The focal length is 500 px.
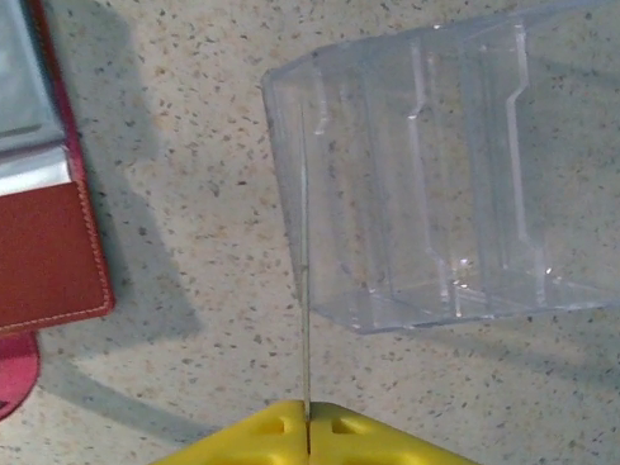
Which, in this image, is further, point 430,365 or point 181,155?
point 430,365

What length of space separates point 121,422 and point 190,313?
0.207ft

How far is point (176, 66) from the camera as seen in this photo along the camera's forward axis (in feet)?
0.677

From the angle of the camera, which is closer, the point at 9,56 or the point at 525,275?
the point at 9,56

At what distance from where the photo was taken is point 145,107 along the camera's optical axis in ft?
0.682

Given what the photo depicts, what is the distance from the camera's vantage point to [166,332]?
223 mm

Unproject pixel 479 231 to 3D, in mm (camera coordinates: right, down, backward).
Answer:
(78, -1, -229)

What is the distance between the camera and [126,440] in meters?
0.230

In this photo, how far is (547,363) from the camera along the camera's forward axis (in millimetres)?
243

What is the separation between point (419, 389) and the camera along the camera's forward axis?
239 millimetres

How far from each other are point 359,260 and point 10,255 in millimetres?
149

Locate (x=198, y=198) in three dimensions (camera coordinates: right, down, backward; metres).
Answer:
(-0.049, -0.015, -0.216)

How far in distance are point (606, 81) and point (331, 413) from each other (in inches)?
8.47

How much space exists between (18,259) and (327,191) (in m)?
0.134

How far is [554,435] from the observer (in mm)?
250

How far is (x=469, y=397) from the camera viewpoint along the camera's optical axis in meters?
0.242

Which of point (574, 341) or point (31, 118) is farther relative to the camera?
point (574, 341)
